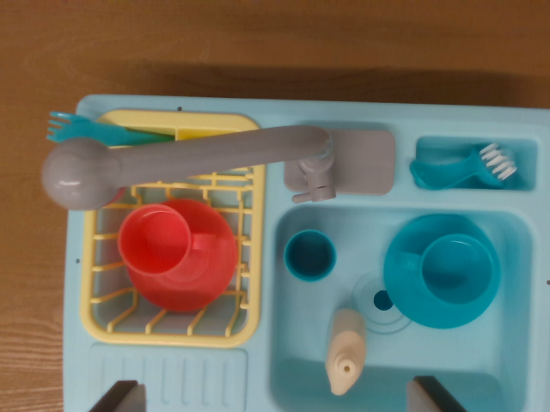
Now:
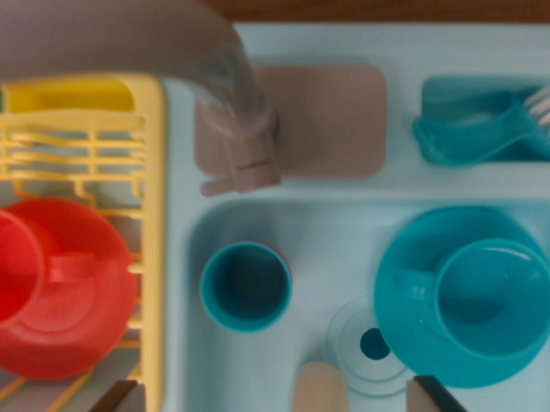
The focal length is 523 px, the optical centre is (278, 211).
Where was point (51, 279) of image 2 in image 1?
[194, 247]
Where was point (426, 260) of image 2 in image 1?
[418, 247]
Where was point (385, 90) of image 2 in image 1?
[394, 146]
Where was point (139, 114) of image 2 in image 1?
hidden
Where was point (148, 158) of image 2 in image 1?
[255, 178]
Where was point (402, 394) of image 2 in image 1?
[399, 332]
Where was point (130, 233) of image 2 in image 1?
[232, 222]
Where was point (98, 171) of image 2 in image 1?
[216, 184]
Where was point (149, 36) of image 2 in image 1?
[308, 147]
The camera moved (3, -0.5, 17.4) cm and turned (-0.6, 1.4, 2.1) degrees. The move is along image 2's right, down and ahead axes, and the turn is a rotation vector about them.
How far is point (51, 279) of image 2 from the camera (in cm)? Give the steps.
Same point in image 1: (194, 247)
Lens distortion: small
With the camera's turn undone = (194, 247) rotated by (0.6, -1.4, -2.1) degrees = (182, 245)
Disparity in x = 182 − 51 = 131 px
Pixels from centre = 182 − 278 = -96 px
Depth = (focal length × move right − pixels from centre × move ahead) ÷ disparity = (523 × 3 − (-96) × 17.4) ÷ 131 = (1569 − (-1670.4)) ÷ 131 = 3239.4 ÷ 131 = 24.7 cm
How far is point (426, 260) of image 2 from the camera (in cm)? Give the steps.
Same point in image 1: (418, 247)
Lens distortion: small
With the camera's turn undone = (418, 247) rotated by (0.6, -1.4, -2.1) degrees = (405, 236)
Disparity in y = 236 − 260 = -24 px
Pixels from centre = 236 − 211 = 25 px
Depth = (focal length × move down − pixels from centre × move ahead) ÷ disparity = (523 × (-0.5) − 25 × 17.4) ÷ (-24) = (-261.5 − 435) ÷ (-24) = -696.5 ÷ (-24) = 29.0 cm
